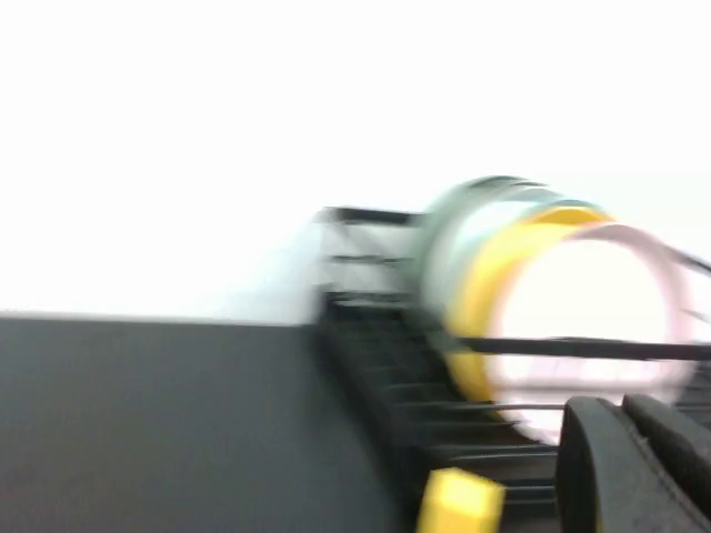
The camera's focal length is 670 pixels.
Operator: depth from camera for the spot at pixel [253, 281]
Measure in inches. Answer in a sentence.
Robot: Relative to the camera, the spot at pixel [253, 281] sits at a depth of 26.9 in.
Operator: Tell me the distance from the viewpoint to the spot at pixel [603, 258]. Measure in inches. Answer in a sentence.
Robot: The photo places the spot at pixel [603, 258] at a depth of 21.6 in.
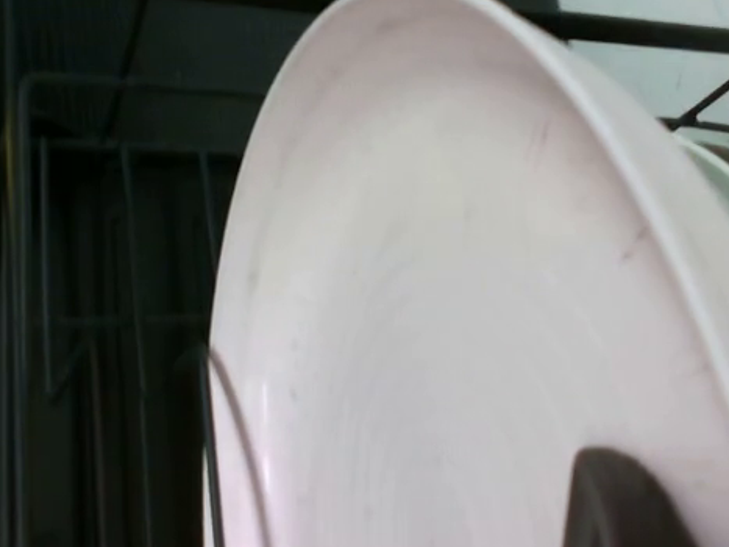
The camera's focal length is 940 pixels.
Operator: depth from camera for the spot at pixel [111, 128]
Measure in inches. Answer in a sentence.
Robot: Relative to the camera, the spot at pixel [111, 128] sits at a depth of 14.1 in.
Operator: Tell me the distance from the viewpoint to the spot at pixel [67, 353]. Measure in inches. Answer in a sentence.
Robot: The photo places the spot at pixel [67, 353] at a depth of 12.6 in.
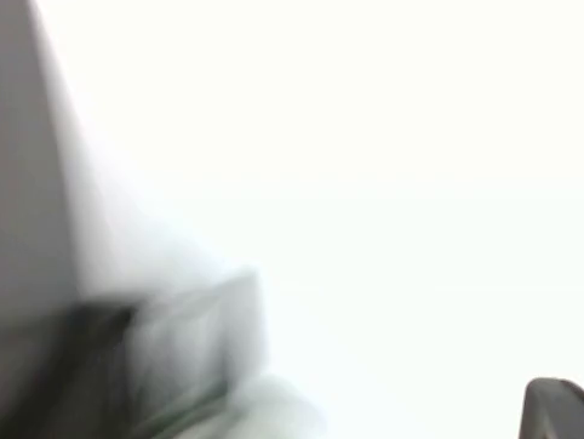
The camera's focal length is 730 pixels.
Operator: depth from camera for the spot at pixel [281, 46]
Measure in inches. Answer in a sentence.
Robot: Relative to the camera, the spot at pixel [281, 46] sits at a depth of 24.5 in.
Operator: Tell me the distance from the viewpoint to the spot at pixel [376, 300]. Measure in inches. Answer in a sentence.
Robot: The photo places the spot at pixel [376, 300] at a depth of 26.3 in.
